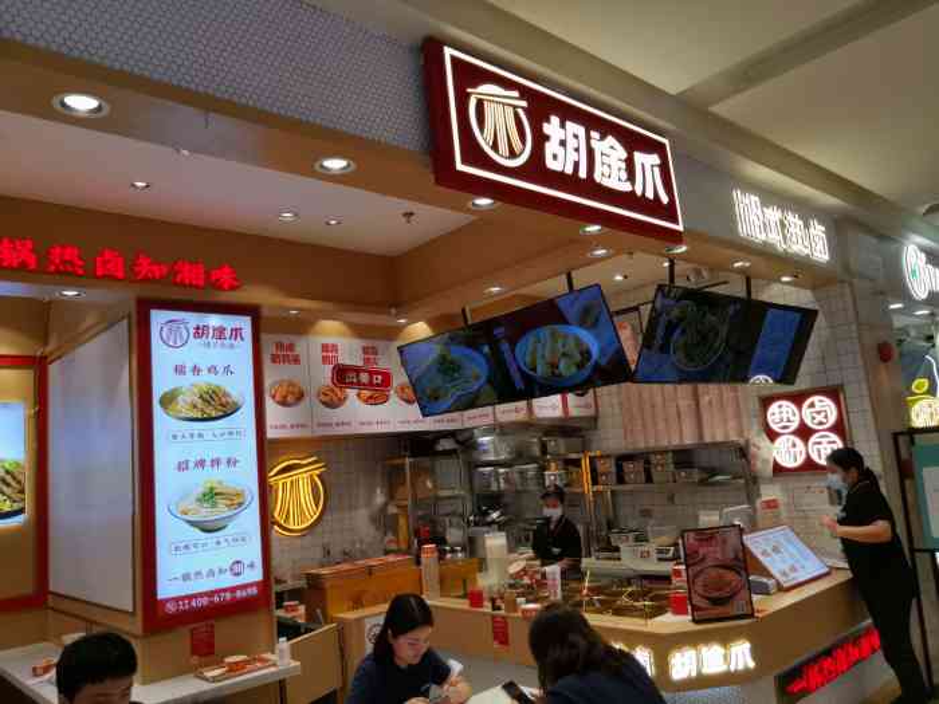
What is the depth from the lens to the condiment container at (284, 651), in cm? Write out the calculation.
Edge pixels: (281, 638), (285, 664)
Physical span parallel to the image plane ≈ 13.2 cm
Span in pixels = √((285 − 281)² + (664 − 638)²) = 26 px
Focal length ≈ 730 px
Distance from the camera = focal length × physical span ÷ span in pixels = 730 × 13.2 ÷ 26 = 370.6 cm
